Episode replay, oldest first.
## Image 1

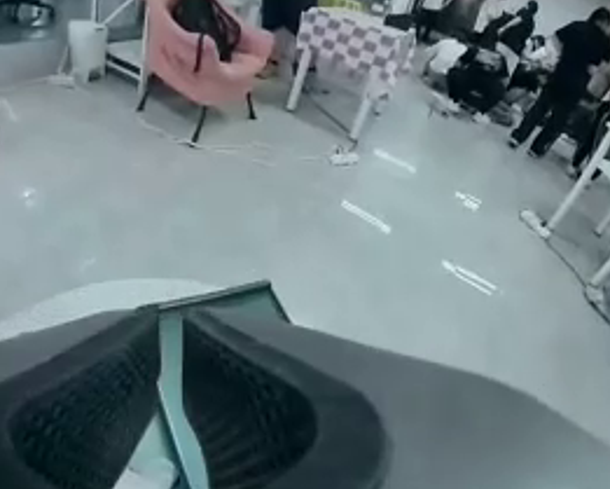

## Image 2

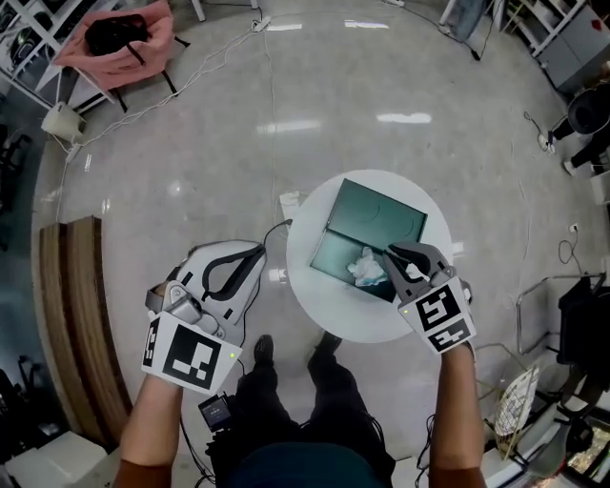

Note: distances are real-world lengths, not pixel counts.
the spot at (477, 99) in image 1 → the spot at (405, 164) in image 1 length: 3.29 meters
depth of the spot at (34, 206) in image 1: 1.89 meters
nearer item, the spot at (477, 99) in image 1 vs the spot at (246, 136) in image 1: the spot at (246, 136) in image 1
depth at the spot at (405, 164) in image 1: 4.15 meters
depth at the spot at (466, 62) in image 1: 6.06 meters
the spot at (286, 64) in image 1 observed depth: 5.05 meters
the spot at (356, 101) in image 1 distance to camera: 5.18 meters
